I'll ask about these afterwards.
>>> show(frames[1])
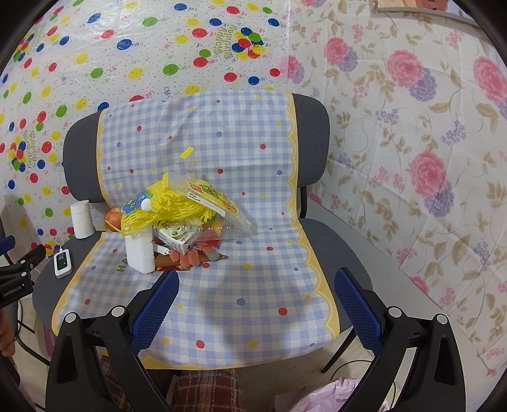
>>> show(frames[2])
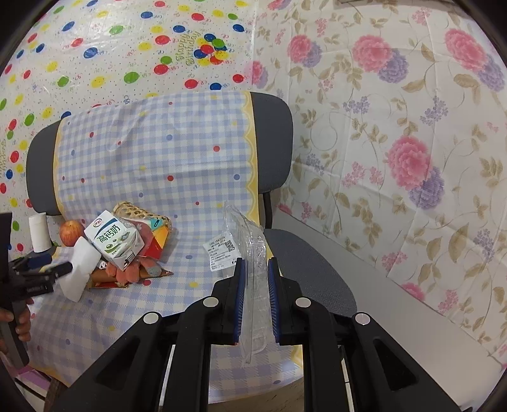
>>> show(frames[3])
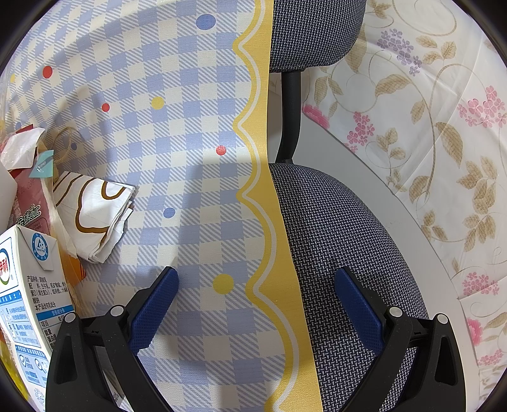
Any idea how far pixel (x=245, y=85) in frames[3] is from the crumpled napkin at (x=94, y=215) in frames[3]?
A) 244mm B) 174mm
B)
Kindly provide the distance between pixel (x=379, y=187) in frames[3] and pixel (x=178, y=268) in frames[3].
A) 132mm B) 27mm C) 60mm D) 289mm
D)
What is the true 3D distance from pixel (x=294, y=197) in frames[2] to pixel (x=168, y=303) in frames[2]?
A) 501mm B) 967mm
A)
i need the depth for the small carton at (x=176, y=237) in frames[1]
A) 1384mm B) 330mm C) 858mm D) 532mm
B)
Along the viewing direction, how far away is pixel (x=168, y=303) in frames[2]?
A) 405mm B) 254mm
B)
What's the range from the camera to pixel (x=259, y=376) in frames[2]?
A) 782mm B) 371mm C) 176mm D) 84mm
C)
